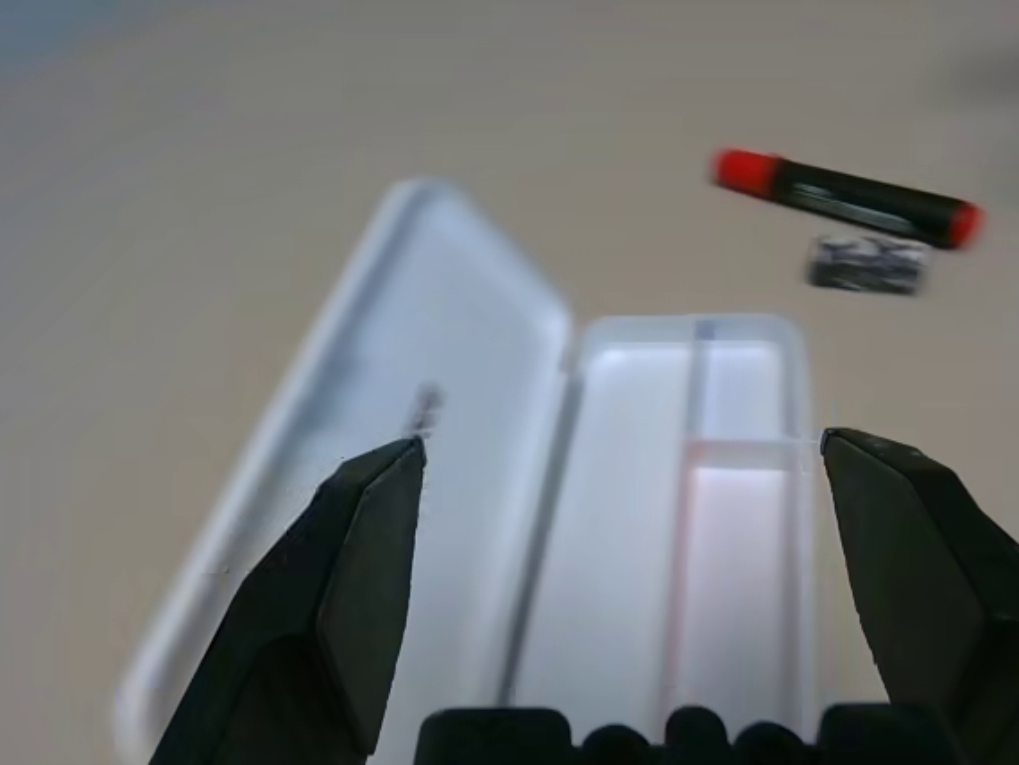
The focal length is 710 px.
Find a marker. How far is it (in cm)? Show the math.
Pixel: (944, 223)
Opposite edges: (715, 166), (976, 230)
Span in the image = sqrt((976 - 715)^2 + (230 - 166)^2) = 269 px
True span: about 12.0 cm
Depth = focal length * true span / span in the image = 710 * 12.0 / 269 = 31.7 cm
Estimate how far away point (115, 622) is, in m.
0.253
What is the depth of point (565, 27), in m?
0.492
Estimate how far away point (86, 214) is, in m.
0.454
